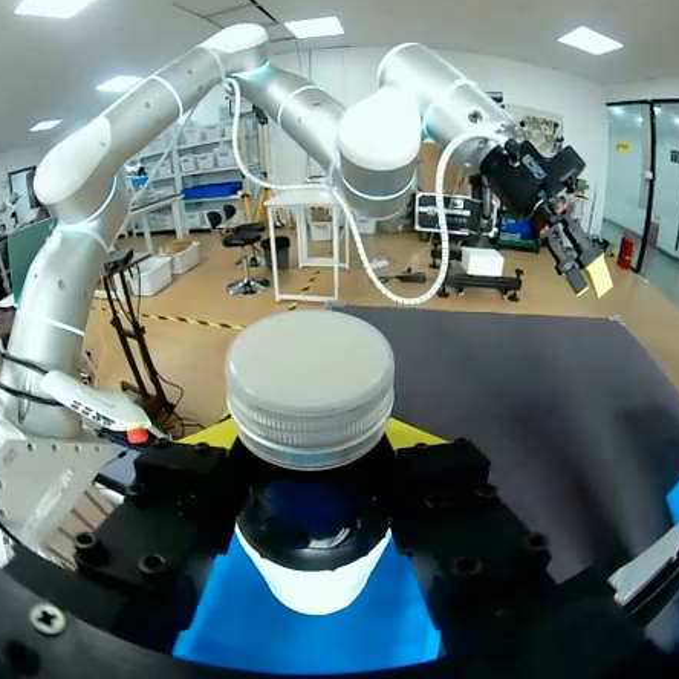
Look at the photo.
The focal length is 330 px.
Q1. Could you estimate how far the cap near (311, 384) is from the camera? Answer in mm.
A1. Around 73 millimeters.

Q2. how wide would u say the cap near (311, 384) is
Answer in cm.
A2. Around 4.1 centimeters.

